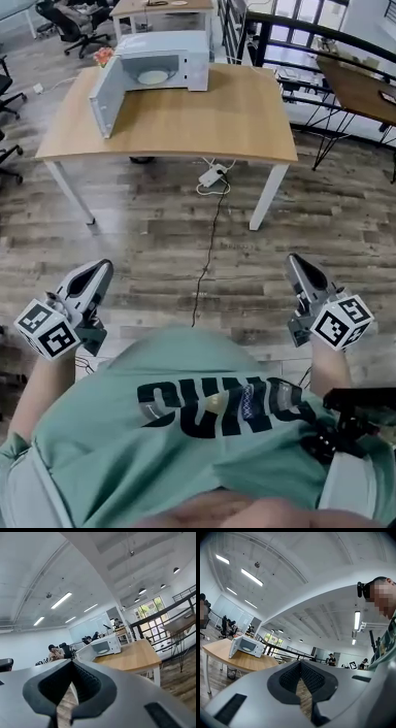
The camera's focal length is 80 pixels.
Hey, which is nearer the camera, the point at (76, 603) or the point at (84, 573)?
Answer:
point at (84, 573)
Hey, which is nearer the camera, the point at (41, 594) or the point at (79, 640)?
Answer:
point at (41, 594)
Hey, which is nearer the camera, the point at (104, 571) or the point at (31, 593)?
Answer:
point at (104, 571)
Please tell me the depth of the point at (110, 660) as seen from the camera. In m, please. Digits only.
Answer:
1.01
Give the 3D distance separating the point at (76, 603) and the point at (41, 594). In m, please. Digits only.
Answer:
2.95
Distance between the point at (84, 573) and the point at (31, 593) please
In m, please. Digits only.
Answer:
2.44
